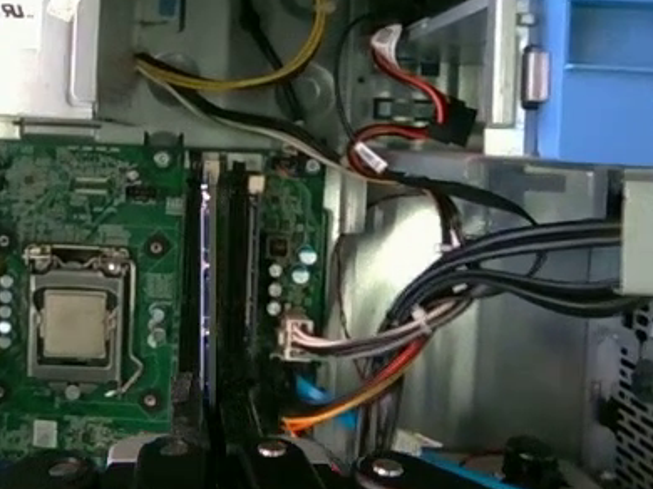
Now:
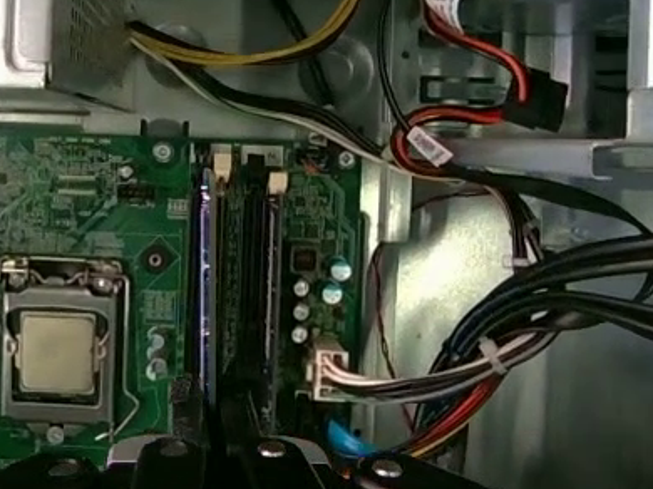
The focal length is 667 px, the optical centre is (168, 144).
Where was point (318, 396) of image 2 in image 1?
[289, 357]
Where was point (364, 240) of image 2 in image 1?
[327, 232]
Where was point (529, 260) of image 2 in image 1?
[453, 246]
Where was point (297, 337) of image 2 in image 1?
[271, 310]
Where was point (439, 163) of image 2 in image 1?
[379, 170]
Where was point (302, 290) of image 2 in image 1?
[276, 272]
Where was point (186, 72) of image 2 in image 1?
[182, 94]
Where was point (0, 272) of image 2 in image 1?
[28, 258]
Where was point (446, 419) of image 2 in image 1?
[387, 369]
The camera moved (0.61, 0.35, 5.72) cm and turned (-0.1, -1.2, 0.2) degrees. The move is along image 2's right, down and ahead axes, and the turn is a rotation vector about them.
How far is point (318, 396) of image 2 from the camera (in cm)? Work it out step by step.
Same point in image 1: (289, 357)
Lens distortion: small
Without the rotation = (289, 357) rotated by (0.1, 1.2, -0.2) degrees = (304, 356)
Disparity in y = 356 - 396 = -40 px
Pixels from centre = 356 - 144 = 212 px
Depth = (focal length * move down - pixels from centre * move ahead) / disparity = (667 * 0.35 - 212 * 5.72) / (-40) = (233.45 - 1212.64) / (-40) = -979.19 / (-40) = 24.5 cm
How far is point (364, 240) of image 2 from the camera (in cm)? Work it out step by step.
Same point in image 1: (327, 232)
Lens distortion: small
Without the rotation = (327, 232) rotated by (0.1, 1.2, -0.2) degrees = (342, 231)
Disparity in x = 342 - 364 = -22 px
Pixels from centre = 342 - 168 = 174 px
Depth = (focal length * move right - pixels from centre * move ahead) / disparity = (667 * 0.61 - 174 * 5.72) / (-22) = (406.87 - 995.28) / (-22) = -588.41 / (-22) = 26.7 cm
